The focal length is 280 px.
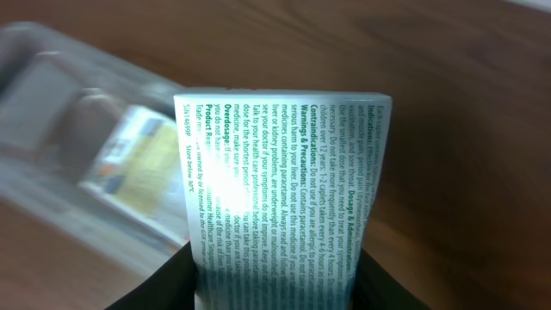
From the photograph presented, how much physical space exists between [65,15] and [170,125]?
10.07 inches

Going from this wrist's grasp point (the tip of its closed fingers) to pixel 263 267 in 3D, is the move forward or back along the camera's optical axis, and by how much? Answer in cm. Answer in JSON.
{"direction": "back", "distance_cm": 2.3}

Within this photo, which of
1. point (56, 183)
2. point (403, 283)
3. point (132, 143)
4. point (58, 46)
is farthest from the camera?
point (58, 46)

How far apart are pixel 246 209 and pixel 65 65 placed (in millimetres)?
405

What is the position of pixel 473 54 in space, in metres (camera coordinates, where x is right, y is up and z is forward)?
(0.241, 0.119, 0.333)

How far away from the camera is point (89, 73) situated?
349 mm

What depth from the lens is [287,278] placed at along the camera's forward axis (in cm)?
7.1

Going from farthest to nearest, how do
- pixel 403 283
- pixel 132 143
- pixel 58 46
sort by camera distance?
pixel 58 46 → pixel 132 143 → pixel 403 283

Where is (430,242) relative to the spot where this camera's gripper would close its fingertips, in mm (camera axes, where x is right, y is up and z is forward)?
(155, -53, 179)

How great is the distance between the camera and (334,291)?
0.072 metres

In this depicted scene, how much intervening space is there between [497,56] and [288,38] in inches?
9.87

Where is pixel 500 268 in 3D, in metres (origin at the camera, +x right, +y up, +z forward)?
(0.218, -0.109, 0.264)

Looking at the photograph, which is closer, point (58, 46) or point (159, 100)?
point (159, 100)

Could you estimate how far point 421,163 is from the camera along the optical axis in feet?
0.975

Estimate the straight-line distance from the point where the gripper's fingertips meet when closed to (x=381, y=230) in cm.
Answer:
21.9

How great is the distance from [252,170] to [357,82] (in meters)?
0.296

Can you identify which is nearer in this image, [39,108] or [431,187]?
[431,187]

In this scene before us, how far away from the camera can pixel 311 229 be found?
69 mm

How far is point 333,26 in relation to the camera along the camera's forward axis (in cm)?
35.4

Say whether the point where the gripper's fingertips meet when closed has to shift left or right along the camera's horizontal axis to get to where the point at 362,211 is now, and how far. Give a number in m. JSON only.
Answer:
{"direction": "right", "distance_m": 0.022}

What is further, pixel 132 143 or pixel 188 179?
pixel 132 143

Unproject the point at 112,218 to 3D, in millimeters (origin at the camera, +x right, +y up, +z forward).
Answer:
(-171, -69, 295)

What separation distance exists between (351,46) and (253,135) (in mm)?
323

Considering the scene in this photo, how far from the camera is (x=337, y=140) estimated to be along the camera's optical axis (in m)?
0.065

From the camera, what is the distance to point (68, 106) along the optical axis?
337 millimetres

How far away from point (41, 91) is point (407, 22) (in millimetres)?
467

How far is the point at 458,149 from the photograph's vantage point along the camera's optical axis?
300mm
